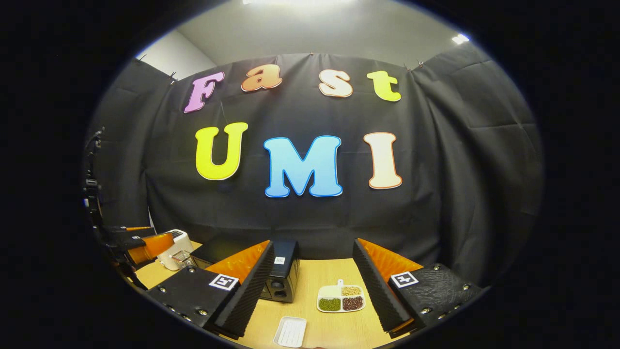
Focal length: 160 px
The surface at (228, 193) lies at roughly 654 millimetres from the camera.
Seen from the camera, the surface at (199, 231) lies at a depth of 634 millimetres.
The camera is separated from the surface at (323, 91) by 681 millimetres.
The depth of the surface at (260, 183) is 664 millimetres.
The surface at (396, 87) appears at a camera distance of 699 millimetres.
Looking through the camera, the surface at (248, 72) is about 652 millimetres away.
Looking through the camera, the surface at (386, 186) is about 664 millimetres away.
